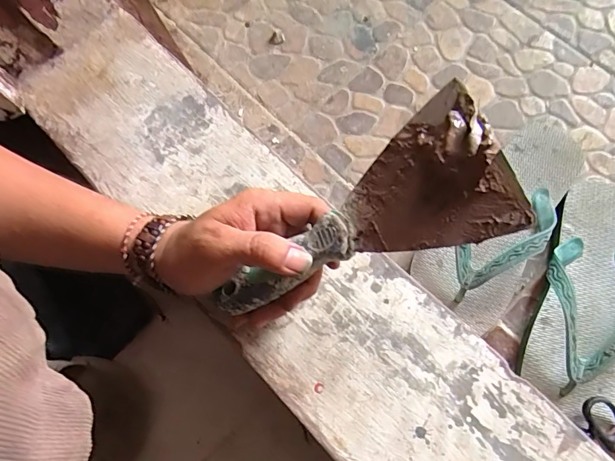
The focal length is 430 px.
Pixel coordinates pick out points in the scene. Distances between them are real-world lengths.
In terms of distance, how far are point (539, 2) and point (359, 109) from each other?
310mm

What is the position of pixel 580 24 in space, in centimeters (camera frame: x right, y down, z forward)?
(37.4, -28.2, 56.8)

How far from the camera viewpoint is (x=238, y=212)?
27.2cm

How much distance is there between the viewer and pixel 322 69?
0.579 meters

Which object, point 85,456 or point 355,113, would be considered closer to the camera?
point 85,456

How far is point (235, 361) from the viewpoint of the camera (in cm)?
42.1

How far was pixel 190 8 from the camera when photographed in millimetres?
653

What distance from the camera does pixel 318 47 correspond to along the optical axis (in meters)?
0.589

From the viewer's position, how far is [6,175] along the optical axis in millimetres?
308

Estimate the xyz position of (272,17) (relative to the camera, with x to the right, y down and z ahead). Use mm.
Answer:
(-45, -292, 625)

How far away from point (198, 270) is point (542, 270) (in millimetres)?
374

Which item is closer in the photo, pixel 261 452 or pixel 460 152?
pixel 460 152

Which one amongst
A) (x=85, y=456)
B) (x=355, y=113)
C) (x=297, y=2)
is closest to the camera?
(x=85, y=456)

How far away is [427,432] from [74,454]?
201mm

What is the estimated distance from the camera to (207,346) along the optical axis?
0.429 m

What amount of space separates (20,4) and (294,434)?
1.408 feet

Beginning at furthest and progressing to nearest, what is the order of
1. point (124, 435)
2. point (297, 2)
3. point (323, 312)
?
point (297, 2)
point (124, 435)
point (323, 312)

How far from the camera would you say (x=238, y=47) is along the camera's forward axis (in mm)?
614

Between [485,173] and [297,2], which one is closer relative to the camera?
[485,173]

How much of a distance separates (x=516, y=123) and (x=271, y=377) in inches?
16.57

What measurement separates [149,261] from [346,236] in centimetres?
12.9

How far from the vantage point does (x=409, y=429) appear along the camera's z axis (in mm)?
273

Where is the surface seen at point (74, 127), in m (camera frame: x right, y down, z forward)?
(-0.199, -0.087, 0.404)
